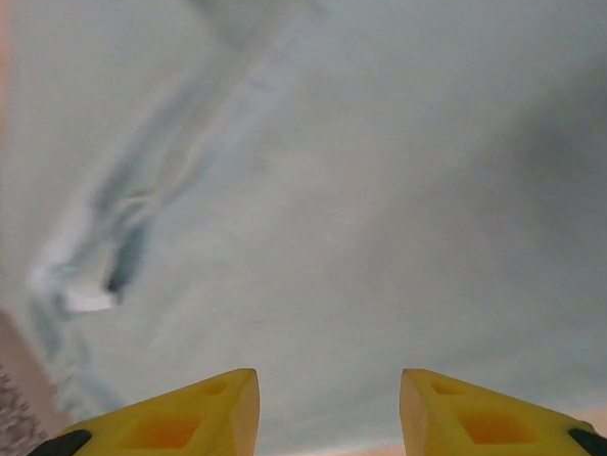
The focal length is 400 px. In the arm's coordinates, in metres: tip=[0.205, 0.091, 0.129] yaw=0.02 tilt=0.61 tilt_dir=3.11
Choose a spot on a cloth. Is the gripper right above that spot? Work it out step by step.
Cloth: pixel (328, 190)
Where the gripper would land: (473, 228)
Gap right in the image ≈ -0.077 m
Gap up in the image ≈ 0.005 m
Image right, in the arm's axes = (cos(yaw), sin(yaw)) = (cos(0.02), sin(0.02)) = (1.000, 0.020)
Image up, in the arm's axes = (-sin(yaw), cos(yaw)) = (-0.020, 1.000)
Move = gap right · image right + gap up · image up = -0.077 · (1.000, 0.020) + 0.005 · (-0.020, 1.000) = (-0.077, 0.003) m
Target = tip + move = (0.205, 0.091) + (-0.077, 0.003) = (0.128, 0.094) m
Distance to move = √((-0.077)² + 0.003²) = 0.077 m
Lined up (within 0.02 m)? 0.077 ≥ 0.02, so no
